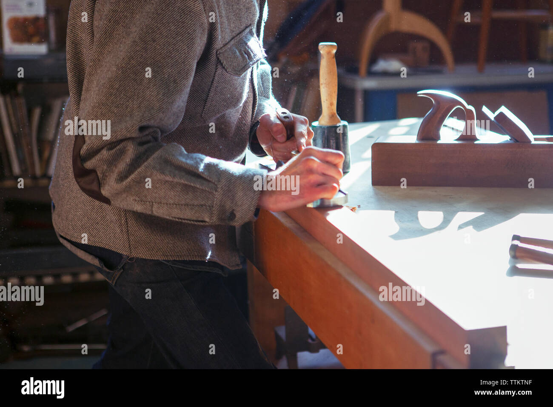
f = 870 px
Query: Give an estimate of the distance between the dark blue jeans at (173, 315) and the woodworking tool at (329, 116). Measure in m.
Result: 0.416
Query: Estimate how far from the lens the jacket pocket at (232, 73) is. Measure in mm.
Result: 1253
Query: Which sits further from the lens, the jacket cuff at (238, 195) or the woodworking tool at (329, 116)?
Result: woodworking tool
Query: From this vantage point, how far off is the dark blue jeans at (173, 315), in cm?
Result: 127.4
